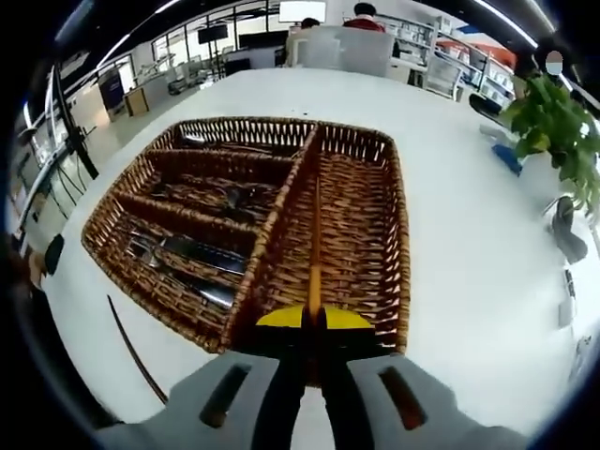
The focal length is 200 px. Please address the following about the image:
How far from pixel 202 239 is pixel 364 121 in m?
0.34

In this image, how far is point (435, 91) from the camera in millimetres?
1750

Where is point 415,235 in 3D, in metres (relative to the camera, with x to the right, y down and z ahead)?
(0.112, 0.019, 0.188)

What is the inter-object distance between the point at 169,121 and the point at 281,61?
4.07 metres

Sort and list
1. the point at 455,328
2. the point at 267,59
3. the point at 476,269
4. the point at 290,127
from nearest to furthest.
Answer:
the point at 455,328
the point at 476,269
the point at 290,127
the point at 267,59

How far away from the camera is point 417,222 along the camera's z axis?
0.20 metres

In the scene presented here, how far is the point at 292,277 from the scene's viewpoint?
155mm

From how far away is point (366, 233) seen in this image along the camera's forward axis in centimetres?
18.2

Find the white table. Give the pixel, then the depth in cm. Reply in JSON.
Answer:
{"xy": [469, 215], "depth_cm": 20.7}

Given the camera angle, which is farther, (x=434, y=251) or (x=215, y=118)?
(x=215, y=118)

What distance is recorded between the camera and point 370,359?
58mm

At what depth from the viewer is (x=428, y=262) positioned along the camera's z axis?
16.9cm

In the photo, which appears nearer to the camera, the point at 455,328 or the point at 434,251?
the point at 455,328

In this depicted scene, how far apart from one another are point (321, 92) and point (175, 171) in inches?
16.36

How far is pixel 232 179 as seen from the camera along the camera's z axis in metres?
0.22

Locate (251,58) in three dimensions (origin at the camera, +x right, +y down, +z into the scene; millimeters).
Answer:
(-1180, -3239, 2904)

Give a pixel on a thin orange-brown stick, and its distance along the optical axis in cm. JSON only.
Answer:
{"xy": [316, 248], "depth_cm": 16.3}

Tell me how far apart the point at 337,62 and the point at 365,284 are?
108.4 centimetres

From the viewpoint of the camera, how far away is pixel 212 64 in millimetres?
3159

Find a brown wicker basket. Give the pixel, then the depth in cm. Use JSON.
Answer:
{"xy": [398, 233], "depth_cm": 13.6}

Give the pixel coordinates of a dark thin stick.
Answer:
(129,349)
